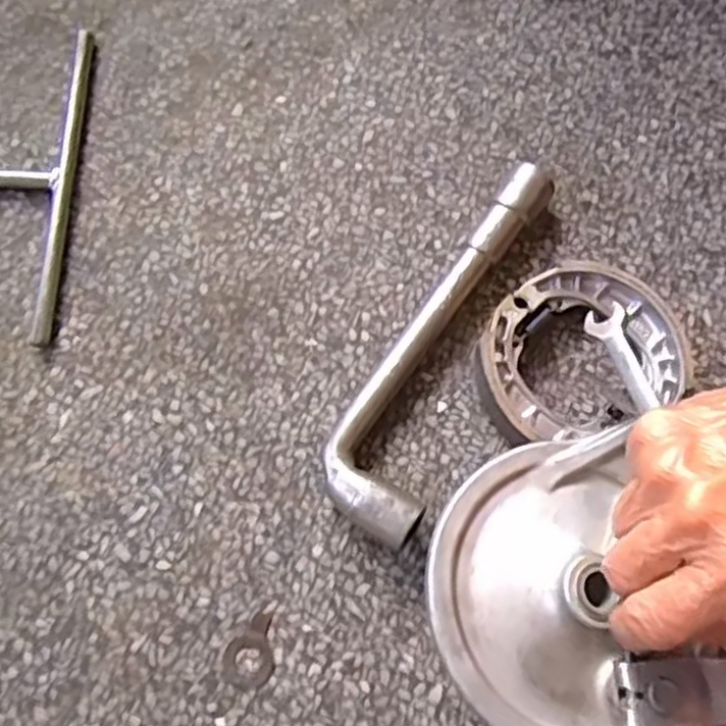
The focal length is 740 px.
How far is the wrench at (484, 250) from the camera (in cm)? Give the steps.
Edge pixels: (530, 162), (376, 542)
Real size across the view ≈ 21.2 cm
Apparent size = √((530 - 376)² + (542 - 162)²) = 410 px
Distance = focal length · real size / apparent size = 740 · 21.2 / 410 = 38.3 cm
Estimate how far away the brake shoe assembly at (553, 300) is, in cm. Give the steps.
Edge pixels: (477, 387), (673, 313)
Real size across the view ≈ 10.8 cm
Apparent size = √((673 - 477)² + (387 - 313)²) = 210 px
Distance = focal length · real size / apparent size = 740 · 10.8 / 210 = 38.1 cm
